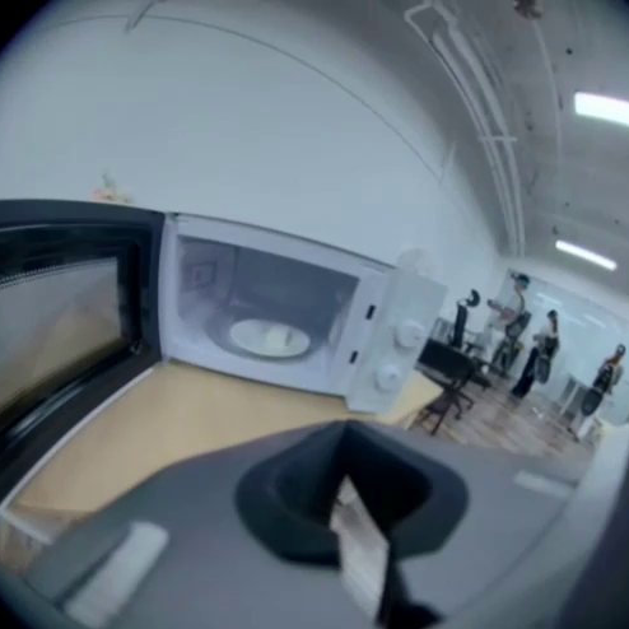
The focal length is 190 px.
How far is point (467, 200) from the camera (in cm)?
192.6
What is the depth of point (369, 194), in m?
1.19
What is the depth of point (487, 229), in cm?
250.8
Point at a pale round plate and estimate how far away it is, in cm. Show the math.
Position in the image: (271, 338)
Edges: (228, 332), (308, 346)
Size in the image = √((308 − 228)² + (346 − 332)²) = 81 px
True size ≈ 15.2 cm
Distance = focal length × true size ÷ size in the image = 190 × 15.2 ÷ 81 = 35.7 cm
